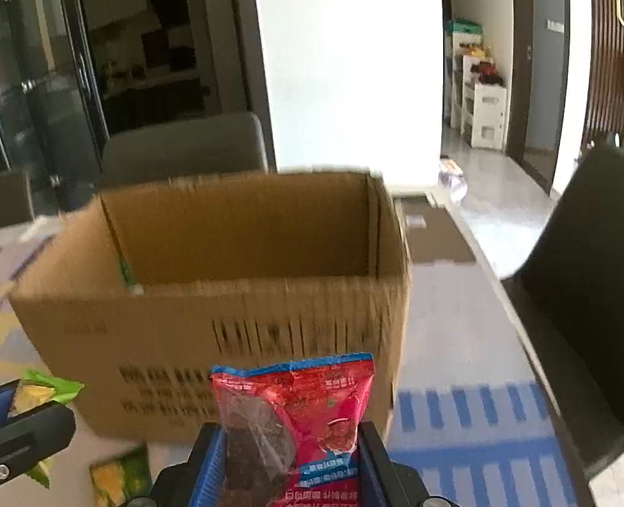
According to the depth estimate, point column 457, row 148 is 3.3 m from the camera.
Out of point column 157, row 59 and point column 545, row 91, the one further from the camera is point column 157, row 59.
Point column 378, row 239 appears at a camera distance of 0.3 m.
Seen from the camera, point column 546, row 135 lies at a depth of 2.9 m.
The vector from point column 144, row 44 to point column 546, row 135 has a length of 3.6 m.
